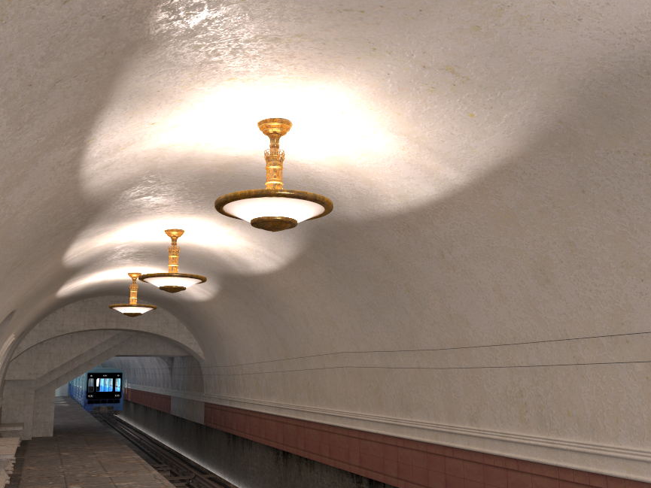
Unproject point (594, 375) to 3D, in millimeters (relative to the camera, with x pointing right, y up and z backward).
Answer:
(2389, -1171, -5918)

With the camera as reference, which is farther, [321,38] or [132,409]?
[132,409]

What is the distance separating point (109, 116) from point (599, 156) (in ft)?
11.2

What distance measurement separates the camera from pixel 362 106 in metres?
5.38

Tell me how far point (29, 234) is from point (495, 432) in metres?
5.20

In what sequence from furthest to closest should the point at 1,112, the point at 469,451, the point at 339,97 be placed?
1. the point at 469,451
2. the point at 339,97
3. the point at 1,112

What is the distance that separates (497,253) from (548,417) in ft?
5.54

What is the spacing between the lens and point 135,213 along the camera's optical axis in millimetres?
8575

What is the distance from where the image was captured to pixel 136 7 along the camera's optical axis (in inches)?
123

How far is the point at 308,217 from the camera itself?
18.8ft

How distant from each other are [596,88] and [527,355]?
3.20 metres

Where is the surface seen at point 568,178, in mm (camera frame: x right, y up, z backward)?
(1866, 502, -5132)

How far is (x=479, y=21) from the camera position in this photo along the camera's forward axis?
406 centimetres

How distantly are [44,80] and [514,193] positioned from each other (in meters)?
3.86

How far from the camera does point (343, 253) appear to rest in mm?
8762

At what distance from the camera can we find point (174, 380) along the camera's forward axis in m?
24.9

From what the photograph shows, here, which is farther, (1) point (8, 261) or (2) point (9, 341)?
(2) point (9, 341)

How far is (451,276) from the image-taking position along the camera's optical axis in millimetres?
7250

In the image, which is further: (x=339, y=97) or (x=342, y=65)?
(x=339, y=97)

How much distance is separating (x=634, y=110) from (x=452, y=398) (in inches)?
182

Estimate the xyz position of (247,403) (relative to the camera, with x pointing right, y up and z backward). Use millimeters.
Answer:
(-1880, -3832, -15970)

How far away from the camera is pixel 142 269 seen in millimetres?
14079

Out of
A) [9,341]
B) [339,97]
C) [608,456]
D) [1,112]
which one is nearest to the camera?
[1,112]
